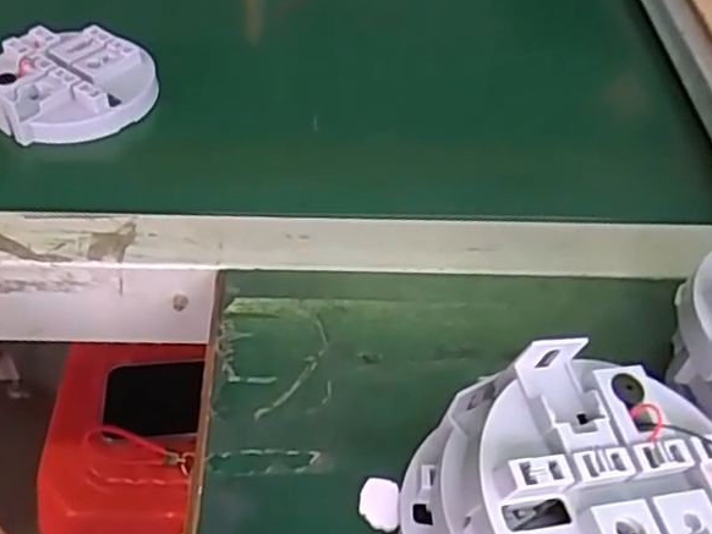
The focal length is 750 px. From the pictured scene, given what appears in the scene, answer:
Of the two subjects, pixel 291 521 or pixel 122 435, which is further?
pixel 122 435

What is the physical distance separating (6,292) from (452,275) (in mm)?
226

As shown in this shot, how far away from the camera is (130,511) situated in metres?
0.578

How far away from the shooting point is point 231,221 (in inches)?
15.30

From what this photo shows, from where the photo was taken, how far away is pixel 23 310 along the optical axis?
38.3cm

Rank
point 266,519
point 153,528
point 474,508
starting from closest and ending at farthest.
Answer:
point 474,508
point 266,519
point 153,528

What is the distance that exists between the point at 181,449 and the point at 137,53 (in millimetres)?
311

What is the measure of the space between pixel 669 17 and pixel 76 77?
0.411 meters

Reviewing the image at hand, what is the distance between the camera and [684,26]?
546 millimetres

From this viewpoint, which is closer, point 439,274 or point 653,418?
point 653,418

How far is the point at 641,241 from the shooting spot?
0.401 metres

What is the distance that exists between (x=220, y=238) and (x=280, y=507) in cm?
14.9

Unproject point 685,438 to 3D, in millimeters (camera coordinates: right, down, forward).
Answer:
(110, 58, 255)

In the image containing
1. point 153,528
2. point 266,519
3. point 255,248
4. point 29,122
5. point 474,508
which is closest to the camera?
point 474,508

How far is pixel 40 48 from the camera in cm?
47.3

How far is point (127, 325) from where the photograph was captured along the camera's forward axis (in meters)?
0.391

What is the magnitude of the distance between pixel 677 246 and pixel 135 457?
436mm

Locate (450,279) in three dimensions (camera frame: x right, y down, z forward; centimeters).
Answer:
(4.7, 0.7, 37.9)

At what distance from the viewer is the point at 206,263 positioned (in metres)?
0.370

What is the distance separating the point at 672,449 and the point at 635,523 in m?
0.033

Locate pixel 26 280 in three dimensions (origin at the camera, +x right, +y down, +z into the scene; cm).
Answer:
(-16.5, 0.7, 36.8)

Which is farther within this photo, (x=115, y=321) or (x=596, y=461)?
(x=115, y=321)

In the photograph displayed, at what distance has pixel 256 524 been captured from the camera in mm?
278
